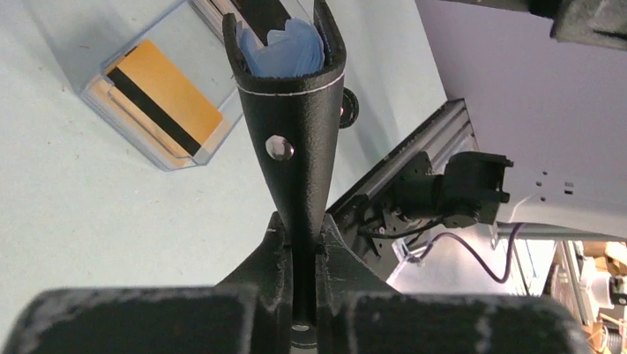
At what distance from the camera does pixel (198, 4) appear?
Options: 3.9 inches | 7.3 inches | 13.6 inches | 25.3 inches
13.6 inches
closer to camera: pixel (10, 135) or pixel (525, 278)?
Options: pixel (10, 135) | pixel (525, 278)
pixel (10, 135)
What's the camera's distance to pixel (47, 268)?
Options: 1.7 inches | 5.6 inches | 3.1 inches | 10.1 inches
10.1 inches
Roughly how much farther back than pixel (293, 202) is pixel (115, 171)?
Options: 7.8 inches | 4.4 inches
7.8 inches
